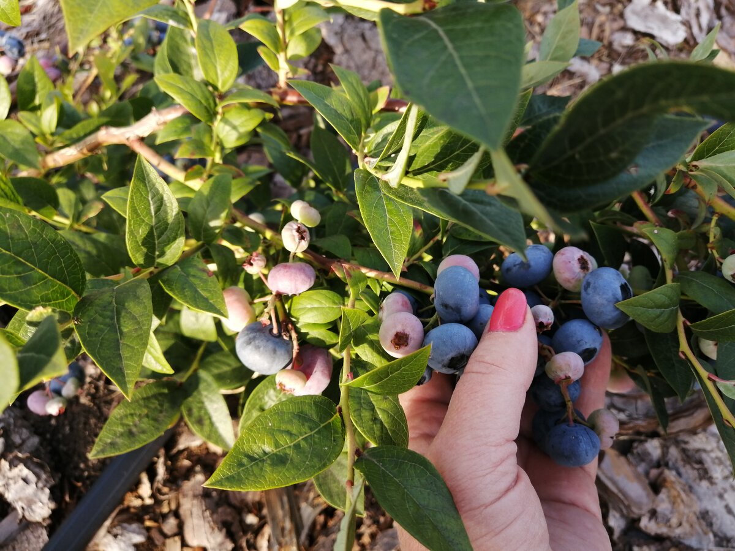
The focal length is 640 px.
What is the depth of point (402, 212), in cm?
15.3
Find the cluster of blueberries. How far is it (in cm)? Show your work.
Location: (552, 348)
Edges: (396, 291), (617, 421)
Size in pixels = sqrt((617 - 396)^2 + (421 - 291)^2) = 256 px
Physical size ≈ 7.0 cm
Depth = focal length * physical size / size in pixels = 640 * 7.0 / 256 = 17.5 cm
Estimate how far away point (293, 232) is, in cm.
17.5
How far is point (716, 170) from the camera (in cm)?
17.4
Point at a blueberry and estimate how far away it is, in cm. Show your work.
Location: (605, 297)
Edges: (603, 267), (607, 328)
Size in pixels = sqrt((607 - 603)^2 + (328 - 267)^2) = 61 px
Physical size ≈ 1.6 cm
Depth = focal length * physical size / size in pixels = 640 * 1.6 / 61 = 16.8 cm
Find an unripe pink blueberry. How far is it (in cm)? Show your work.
Location: (313, 370)
Edges: (313, 394), (315, 346)
Size in pixels = sqrt((315 - 313)^2 + (394 - 346)^2) = 48 px
Physical size ≈ 1.4 cm
Depth = focal length * physical size / size in pixels = 640 * 1.4 / 48 = 18.7 cm
